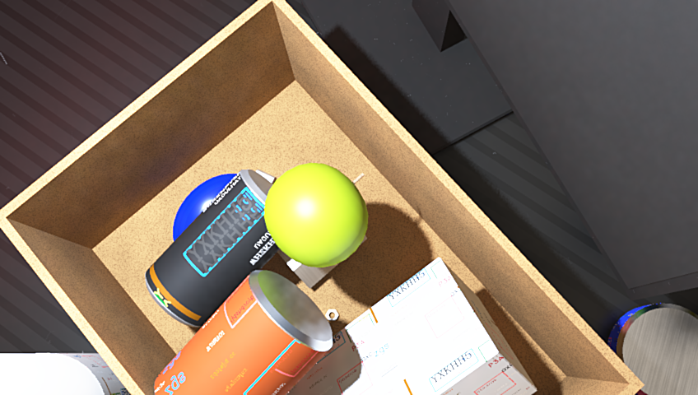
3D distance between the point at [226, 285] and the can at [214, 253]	3 centimeters
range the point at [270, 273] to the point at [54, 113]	33 centimeters
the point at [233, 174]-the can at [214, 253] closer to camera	The can at [214, 253]
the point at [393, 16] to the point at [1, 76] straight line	39 centimeters
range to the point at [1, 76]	74 centimeters
